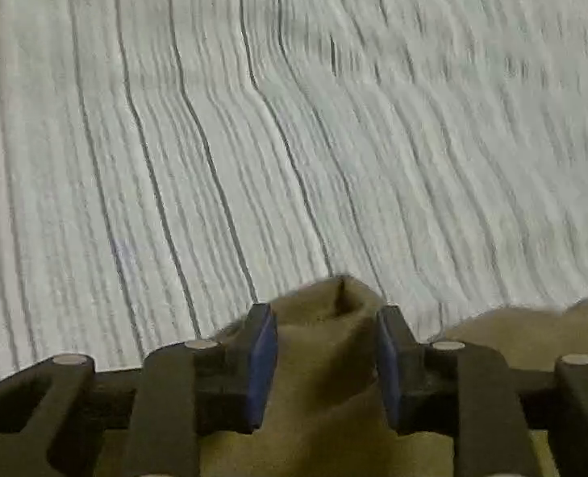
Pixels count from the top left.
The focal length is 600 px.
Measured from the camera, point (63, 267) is 19.1 centimeters away.
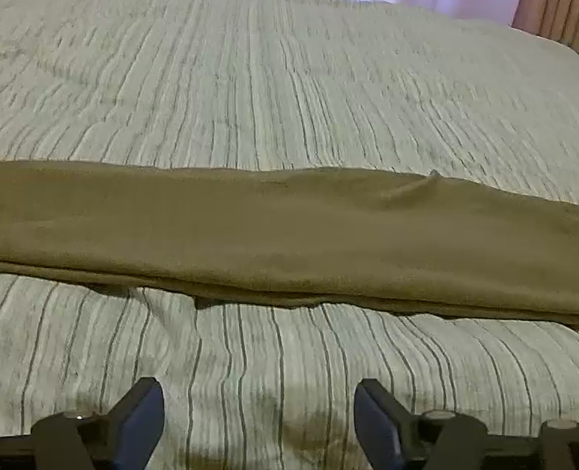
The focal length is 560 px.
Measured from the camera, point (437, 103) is 86.2 centimeters away.
